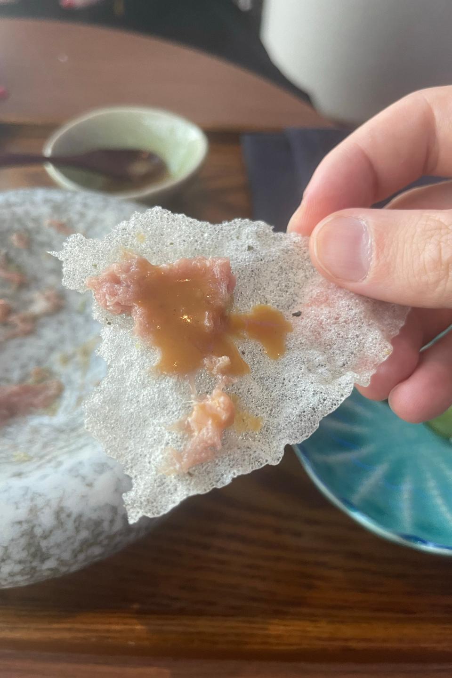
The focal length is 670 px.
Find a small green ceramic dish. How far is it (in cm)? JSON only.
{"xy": [131, 136], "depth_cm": 31.8}
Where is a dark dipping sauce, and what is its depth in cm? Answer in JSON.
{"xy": [123, 184], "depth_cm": 31.1}
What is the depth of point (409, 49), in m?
0.377
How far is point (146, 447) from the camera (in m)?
0.168
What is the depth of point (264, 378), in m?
0.179
